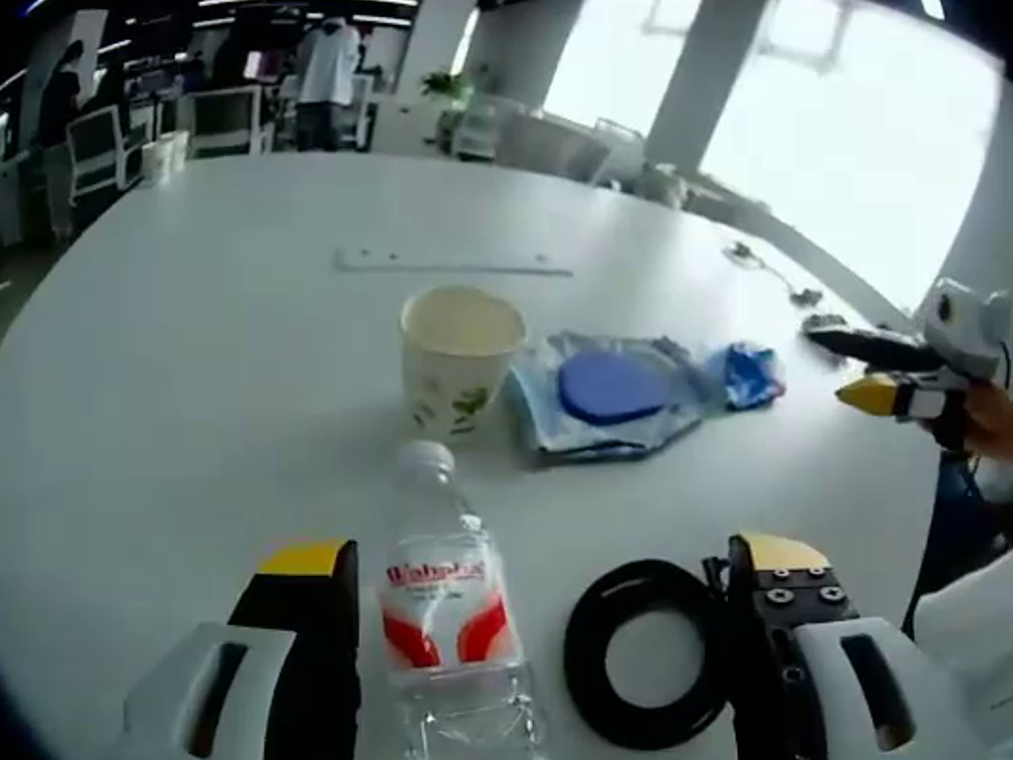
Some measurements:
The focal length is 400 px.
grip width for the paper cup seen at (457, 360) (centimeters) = 6
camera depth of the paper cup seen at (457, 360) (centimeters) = 20
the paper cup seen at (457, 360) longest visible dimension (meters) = 0.09
